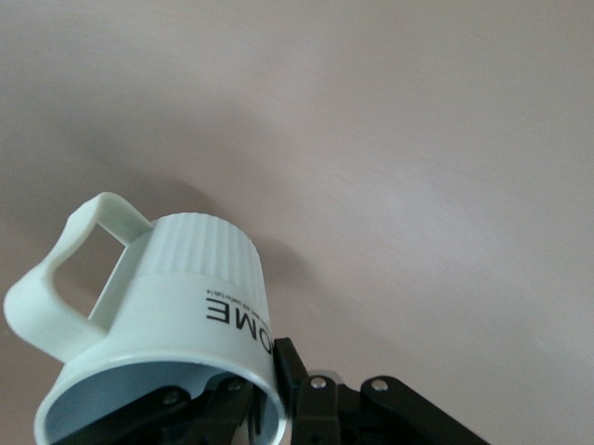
**What's the depth of the point at (538, 348) in this frame?**
Around 27.8 cm

**Checking: how far is the point at (201, 221) from my camera right now?**
Around 17.6 cm

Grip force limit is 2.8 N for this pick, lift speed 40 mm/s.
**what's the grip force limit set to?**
The grip force limit is 2.8 N.

**What is the distance between the camera and the point at (576, 70)?**
Around 24.2 cm

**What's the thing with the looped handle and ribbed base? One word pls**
Mug

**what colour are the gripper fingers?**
The gripper fingers are black.

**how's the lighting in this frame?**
Dim and soft, with faint shadows.

**What depth does the camera see the cup at (187, 288) at?**
Around 13.2 cm

